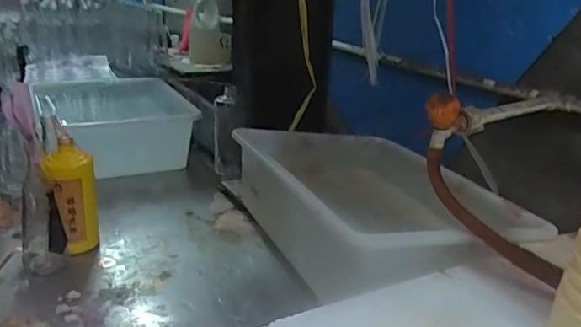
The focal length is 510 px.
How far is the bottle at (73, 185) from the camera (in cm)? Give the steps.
Endpoints: (51, 116), (92, 248)
Real size ≈ 21.9 cm
Apparent size = √((92 - 51)² + (248 - 116)²) = 138 px
Distance from the camera = focal length × real size / apparent size = 510 × 21.9 / 138 = 80.9 cm
